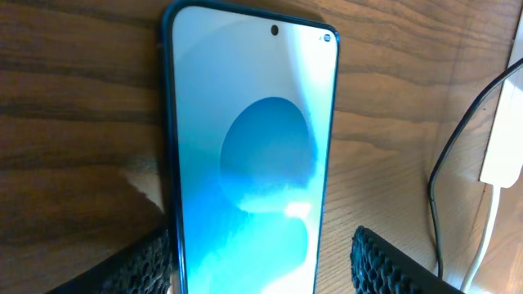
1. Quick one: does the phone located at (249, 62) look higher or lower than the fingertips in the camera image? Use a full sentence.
The phone located at (249, 62) is higher in the camera image.
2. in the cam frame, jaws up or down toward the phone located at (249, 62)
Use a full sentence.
Per the wrist feed, pointing the jaws at the phone needs a move up.
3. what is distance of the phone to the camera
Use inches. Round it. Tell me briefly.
From the lens, the phone is about 3 inches away.
